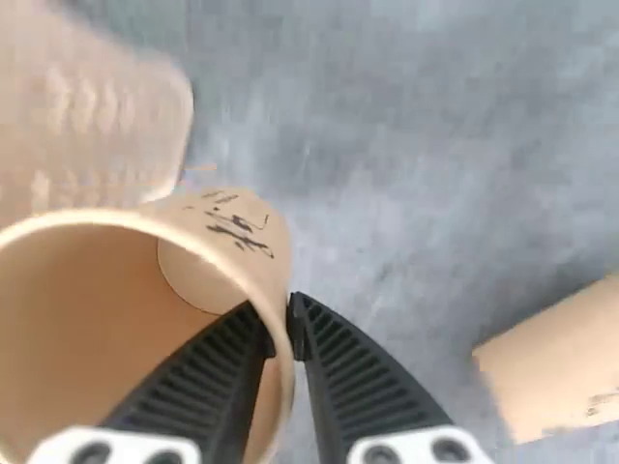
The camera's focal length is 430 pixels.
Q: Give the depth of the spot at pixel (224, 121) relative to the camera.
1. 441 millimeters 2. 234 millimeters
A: 2.
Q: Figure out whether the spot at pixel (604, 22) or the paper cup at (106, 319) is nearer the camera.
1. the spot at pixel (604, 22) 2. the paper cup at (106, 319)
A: 2.
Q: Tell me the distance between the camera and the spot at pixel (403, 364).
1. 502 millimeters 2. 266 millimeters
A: 2.
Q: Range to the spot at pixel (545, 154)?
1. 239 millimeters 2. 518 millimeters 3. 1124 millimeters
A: 1.
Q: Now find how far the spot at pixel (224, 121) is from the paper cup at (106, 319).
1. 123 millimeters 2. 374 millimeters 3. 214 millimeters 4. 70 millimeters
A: 1.
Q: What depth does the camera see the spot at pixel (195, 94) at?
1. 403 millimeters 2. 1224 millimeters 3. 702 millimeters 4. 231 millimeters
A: 4.
